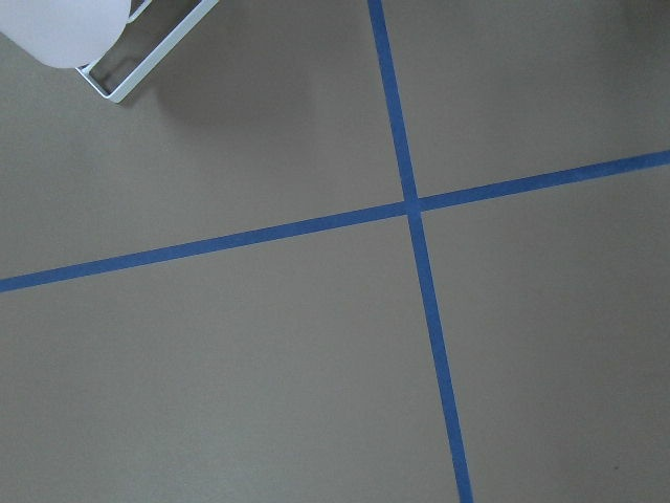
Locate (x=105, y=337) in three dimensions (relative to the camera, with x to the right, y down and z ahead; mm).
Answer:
(-179, 65, 379)

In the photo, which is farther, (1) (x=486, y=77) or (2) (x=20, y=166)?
(2) (x=20, y=166)

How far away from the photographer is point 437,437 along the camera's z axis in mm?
363

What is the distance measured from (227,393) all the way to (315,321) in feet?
0.291

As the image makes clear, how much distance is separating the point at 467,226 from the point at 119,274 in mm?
265

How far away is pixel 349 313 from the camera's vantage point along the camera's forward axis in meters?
0.364

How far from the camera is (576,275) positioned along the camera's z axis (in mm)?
350

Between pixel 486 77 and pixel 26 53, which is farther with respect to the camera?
pixel 26 53

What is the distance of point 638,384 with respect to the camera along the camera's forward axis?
13.84 inches

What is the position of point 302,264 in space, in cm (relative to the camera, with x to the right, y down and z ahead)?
(-2.5, 0.8, 36.4)

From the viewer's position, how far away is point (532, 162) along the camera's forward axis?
348mm

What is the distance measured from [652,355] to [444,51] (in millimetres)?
265

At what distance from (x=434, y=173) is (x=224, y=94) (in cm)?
16.6

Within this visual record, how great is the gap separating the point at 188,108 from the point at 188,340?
0.175 metres

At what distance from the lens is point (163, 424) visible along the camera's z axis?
0.379m

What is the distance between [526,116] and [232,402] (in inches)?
11.92

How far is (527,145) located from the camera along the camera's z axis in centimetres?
34.8

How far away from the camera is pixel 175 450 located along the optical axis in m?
0.379

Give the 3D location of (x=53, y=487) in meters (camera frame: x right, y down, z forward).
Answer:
(-0.226, 0.187, 0.388)

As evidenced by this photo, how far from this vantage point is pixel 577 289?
35.1 centimetres
